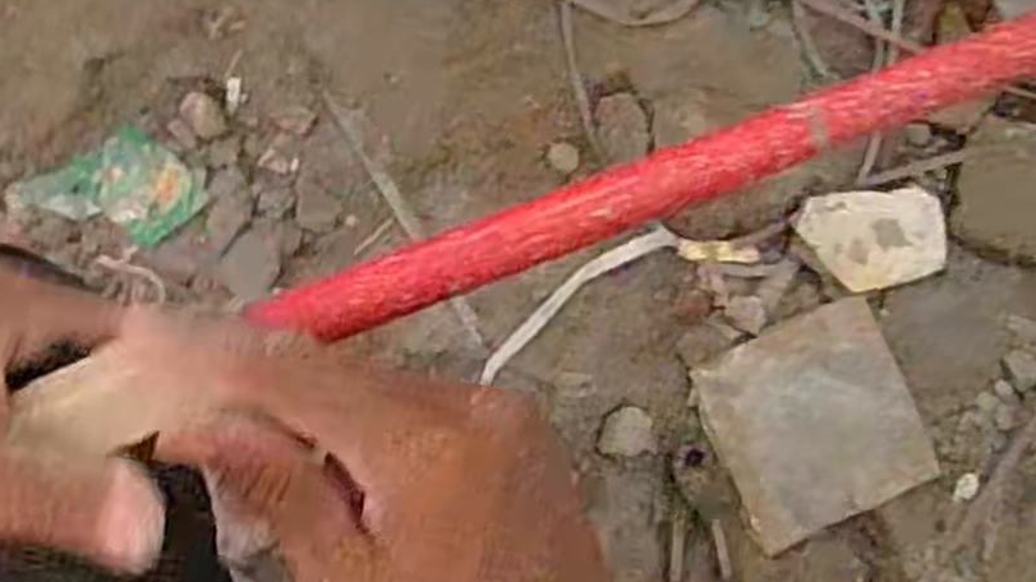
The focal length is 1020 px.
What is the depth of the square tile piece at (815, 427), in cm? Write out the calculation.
Edges: (767, 328), (856, 517)
True span ≈ 14.3 cm
Apparent span = √((856 - 767)² + (517 - 328)²) = 209 px
Distance = focal length · true span / apparent span = 1020 · 14.3 / 209 = 69.8 cm
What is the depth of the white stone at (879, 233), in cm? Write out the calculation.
Edges: (794, 234), (948, 234)
True span ≈ 10.6 cm
Apparent span = 948 - 794 = 154 px
Distance = focal length · true span / apparent span = 1020 · 10.6 / 154 = 70.2 cm
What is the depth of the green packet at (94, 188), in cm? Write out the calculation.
Edges: (19, 180), (177, 231)
True span ≈ 10.1 cm
Apparent span = √((177 - 19)² + (231 - 180)²) = 166 px
Distance = focal length · true span / apparent span = 1020 · 10.1 / 166 = 62.1 cm
